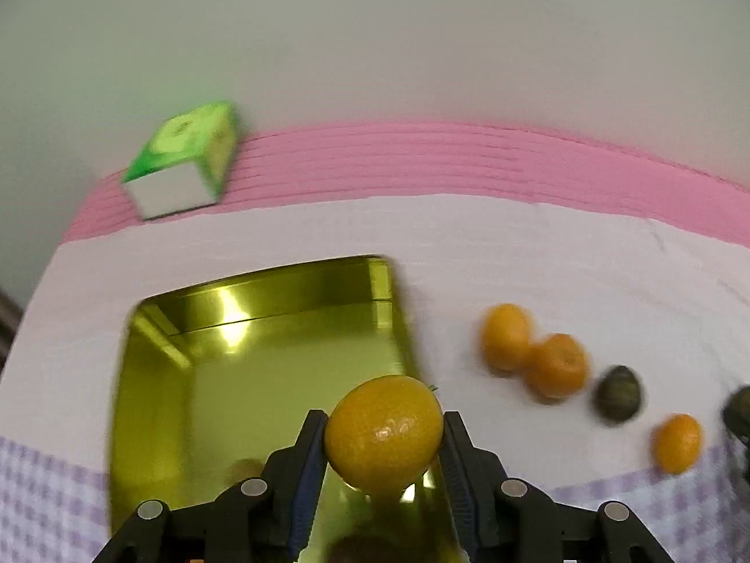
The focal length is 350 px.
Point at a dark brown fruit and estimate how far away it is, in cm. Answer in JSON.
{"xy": [618, 394], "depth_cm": 17.7}
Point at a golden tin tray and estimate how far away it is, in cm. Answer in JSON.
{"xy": [225, 365], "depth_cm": 21.5}
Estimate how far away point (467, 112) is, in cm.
34.5
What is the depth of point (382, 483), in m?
0.097
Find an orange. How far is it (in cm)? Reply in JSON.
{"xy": [381, 441], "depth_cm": 9.5}
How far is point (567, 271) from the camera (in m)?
0.249
